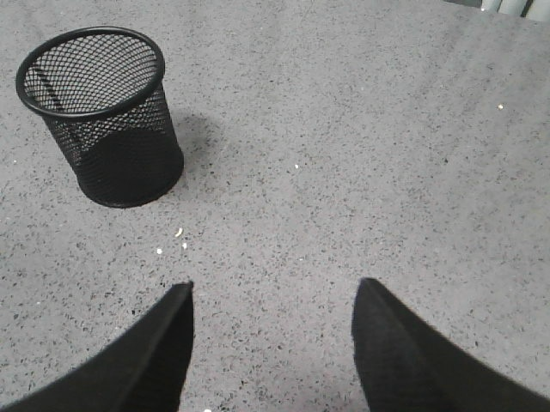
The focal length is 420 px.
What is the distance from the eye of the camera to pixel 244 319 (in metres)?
0.273

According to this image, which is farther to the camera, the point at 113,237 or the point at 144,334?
the point at 113,237

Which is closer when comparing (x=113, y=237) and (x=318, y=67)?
(x=113, y=237)

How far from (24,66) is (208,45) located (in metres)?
0.215

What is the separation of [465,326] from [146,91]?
0.250 metres

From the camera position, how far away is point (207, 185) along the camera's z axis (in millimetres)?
337

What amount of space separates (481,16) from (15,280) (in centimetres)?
53.2

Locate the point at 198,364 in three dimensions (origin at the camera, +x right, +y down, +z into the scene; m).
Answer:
(-0.048, 0.101, 0.256)

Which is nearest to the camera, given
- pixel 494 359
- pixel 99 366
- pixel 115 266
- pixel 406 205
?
pixel 99 366

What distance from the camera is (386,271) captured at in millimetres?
296

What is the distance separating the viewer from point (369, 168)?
1.154 ft

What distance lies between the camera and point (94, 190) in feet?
1.027

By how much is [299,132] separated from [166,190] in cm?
12.7

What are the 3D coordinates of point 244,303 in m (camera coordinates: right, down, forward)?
(-0.022, 0.071, 0.280)

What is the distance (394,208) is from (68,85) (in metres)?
0.258

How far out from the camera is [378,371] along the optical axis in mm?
95

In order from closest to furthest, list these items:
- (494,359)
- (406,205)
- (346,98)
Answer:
(494,359) → (406,205) → (346,98)

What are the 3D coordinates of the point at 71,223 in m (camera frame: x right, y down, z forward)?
(-0.152, 0.020, 0.312)

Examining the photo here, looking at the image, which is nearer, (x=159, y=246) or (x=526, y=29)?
(x=159, y=246)

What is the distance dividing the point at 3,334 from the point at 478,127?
1.313 feet

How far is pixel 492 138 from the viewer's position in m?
0.376

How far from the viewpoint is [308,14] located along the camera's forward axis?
48.7 centimetres

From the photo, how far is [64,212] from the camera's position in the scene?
12.49 inches
